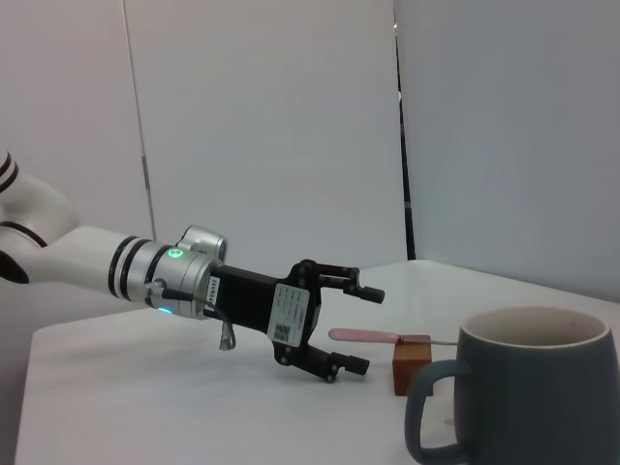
Query: Is the spot at 152,254 or the spot at 193,79 the nearer one?
Result: The spot at 152,254.
Query: Which is closest to the camera between the spot at 21,80 and the spot at 539,439?
Result: The spot at 539,439.
Query: Say the depth of the spot at 521,123. (Unit: inches) Roughly is fine. Don't use digits.
Result: Thirty inches.
Query: hey which is further back, the spot at 426,417 or the spot at 313,49
Result: The spot at 313,49.
